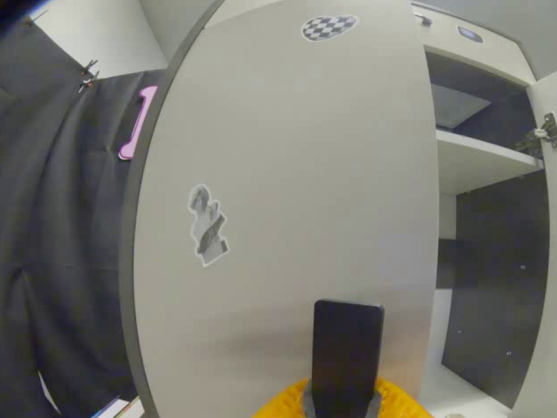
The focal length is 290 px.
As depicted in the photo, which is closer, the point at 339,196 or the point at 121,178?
the point at 339,196

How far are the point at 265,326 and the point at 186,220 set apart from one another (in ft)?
0.333

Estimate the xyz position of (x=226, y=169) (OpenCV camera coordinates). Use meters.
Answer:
(-0.038, -0.033, 0.203)

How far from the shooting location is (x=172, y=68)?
215mm

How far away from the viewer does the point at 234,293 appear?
0.188 m

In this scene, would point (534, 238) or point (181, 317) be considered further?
point (534, 238)

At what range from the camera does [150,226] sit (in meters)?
0.192

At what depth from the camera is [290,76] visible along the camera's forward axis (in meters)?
0.220

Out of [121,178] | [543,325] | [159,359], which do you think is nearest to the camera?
[159,359]

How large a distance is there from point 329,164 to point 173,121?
0.425ft

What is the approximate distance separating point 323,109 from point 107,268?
2.679 ft

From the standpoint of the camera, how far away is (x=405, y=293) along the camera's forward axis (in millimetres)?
191

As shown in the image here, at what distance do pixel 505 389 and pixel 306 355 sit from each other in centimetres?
39.6

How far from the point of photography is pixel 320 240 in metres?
0.195

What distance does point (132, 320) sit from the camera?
0.176 metres

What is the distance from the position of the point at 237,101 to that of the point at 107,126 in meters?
0.870

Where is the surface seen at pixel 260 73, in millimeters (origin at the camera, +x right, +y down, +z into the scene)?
(-21, -133, 221)

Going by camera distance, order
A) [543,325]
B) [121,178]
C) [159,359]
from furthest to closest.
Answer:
[121,178]
[543,325]
[159,359]

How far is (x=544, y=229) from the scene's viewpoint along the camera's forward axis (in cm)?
27.1

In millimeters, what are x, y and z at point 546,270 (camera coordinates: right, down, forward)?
(365, 85, 252)

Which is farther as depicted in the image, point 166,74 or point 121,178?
point 121,178

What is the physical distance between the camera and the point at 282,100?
21.5 centimetres

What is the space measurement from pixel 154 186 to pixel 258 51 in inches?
6.39
